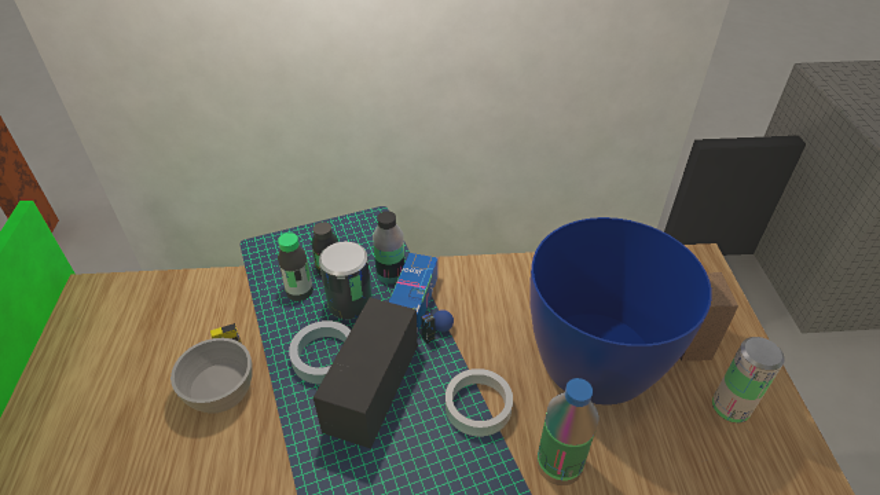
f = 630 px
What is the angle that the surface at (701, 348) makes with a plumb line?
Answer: 0 degrees.
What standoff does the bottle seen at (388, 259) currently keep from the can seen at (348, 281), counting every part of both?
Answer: 31 mm.
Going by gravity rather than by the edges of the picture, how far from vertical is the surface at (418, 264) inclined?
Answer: 90 degrees.
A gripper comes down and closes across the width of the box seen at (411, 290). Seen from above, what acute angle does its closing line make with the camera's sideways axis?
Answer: 14 degrees.
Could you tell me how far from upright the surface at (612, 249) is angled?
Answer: 7 degrees.
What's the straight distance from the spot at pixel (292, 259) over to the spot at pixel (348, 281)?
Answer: 104 mm.
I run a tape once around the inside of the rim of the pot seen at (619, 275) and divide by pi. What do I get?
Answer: 229 mm.
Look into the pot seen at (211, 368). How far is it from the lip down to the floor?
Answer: 43 mm.
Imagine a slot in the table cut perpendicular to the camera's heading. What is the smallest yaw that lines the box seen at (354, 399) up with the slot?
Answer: 71 degrees.
